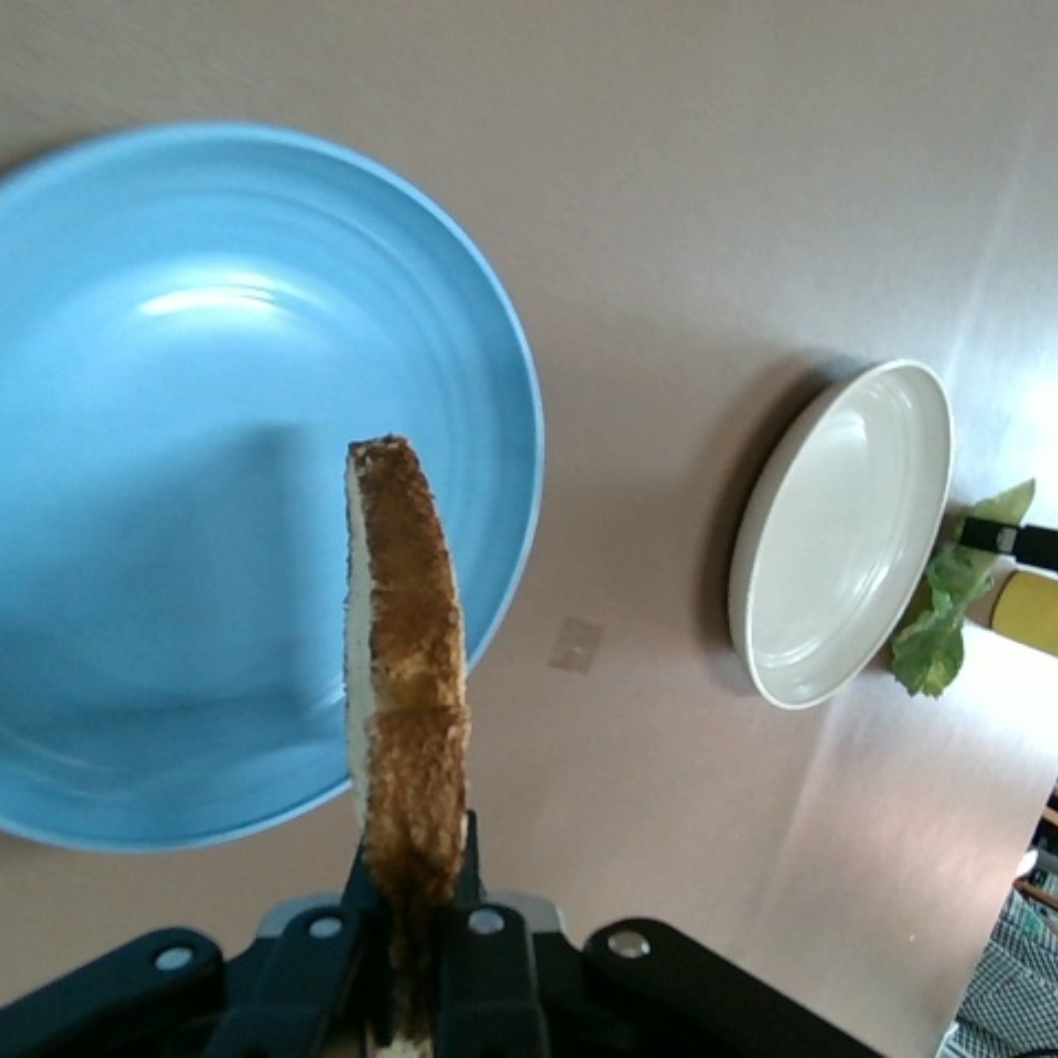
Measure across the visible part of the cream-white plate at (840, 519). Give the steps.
Physical span ≈ 19.2 cm
Edge pixels: (758, 691), (921, 365)
Apparent span = √((921 − 758)² + (691 − 365)²) = 364 px
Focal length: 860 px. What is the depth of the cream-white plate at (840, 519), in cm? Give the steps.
Distance = focal length × physical span / apparent span = 860 × 19.2 / 364 = 45.4 cm
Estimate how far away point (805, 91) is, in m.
0.354
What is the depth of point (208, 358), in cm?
22.9
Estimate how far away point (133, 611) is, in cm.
23.6
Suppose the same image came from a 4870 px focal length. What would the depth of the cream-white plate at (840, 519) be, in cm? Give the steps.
Distance = focal length × physical span / apparent span = 4870 × 19.2 / 364 = 256.9 cm
